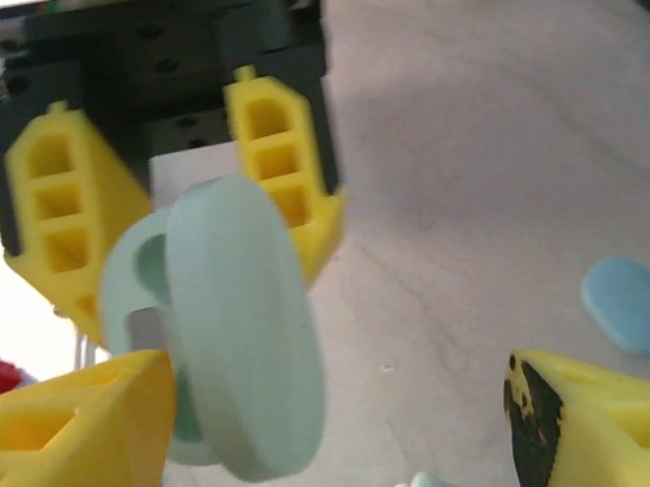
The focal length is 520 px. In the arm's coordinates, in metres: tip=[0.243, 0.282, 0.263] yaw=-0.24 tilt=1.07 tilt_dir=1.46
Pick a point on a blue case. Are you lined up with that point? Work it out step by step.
Blue case: at (633, 308)
Spot straight below the gripper: (436, 483)
Offset right in the image ≈ 0.123 m
Offset up in the image ≈ 0.084 m
Image right, in the arm's axes = (cos(yaw), sin(yaw)) = (cos(-0.24), sin(-0.24)) = (0.971, -0.238)
Image up, in the arm's axes = (-sin(yaw), cos(yaw)) = (0.238, 0.971)
Move = offset right * image right + offset up * image up = 0.123 * (0.971, -0.238) + 0.084 * (0.238, 0.971) = (0.139, 0.052) m
Goal = tip + move = (0.243, 0.282) + (0.139, 0.052) = (0.382, 0.334) m
Distance to move = sqrt(0.139^2 + 0.052^2) = 0.148 m
Lined up (within 0.02 m)? 0.148 >= 0.02, so no
